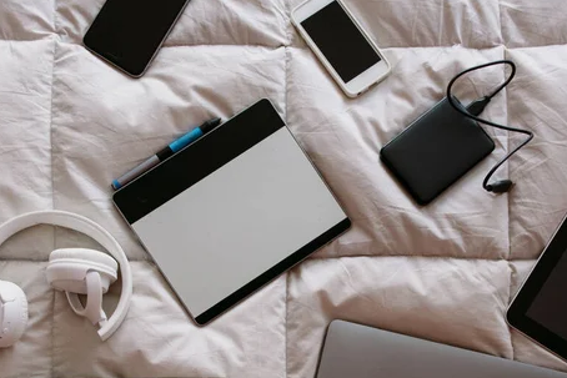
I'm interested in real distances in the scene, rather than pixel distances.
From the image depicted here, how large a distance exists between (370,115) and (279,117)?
116 millimetres

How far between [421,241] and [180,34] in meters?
0.40

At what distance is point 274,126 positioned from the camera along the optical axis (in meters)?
0.88

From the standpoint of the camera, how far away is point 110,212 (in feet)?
2.82

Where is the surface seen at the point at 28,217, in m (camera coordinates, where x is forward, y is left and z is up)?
(0.83, 0.30, -0.03)

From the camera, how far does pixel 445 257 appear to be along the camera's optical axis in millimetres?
880

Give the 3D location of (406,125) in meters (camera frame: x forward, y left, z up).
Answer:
(0.90, -0.16, 0.08)

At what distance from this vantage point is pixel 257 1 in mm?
901

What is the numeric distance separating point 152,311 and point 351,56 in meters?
0.40

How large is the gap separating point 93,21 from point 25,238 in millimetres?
281

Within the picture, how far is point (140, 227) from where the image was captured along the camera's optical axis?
86 cm

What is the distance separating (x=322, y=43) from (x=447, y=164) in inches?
8.6

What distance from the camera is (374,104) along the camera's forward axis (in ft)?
2.95

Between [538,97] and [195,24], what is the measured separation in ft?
1.45

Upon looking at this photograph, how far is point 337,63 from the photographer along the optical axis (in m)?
0.90

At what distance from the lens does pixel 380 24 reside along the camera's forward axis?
911mm

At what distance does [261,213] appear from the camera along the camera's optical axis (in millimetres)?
869

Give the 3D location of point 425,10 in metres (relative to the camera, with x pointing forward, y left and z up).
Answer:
(0.91, -0.18, 0.23)
